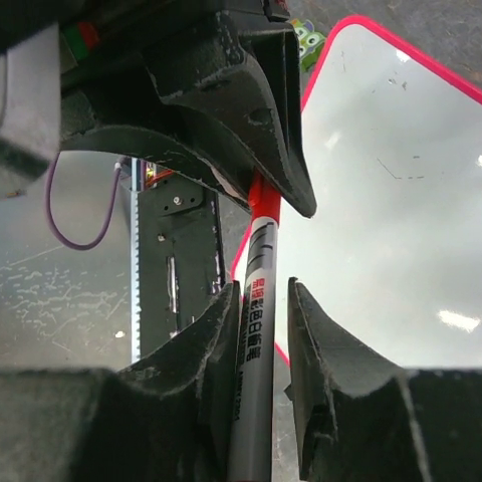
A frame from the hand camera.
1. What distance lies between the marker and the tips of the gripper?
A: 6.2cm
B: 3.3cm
A
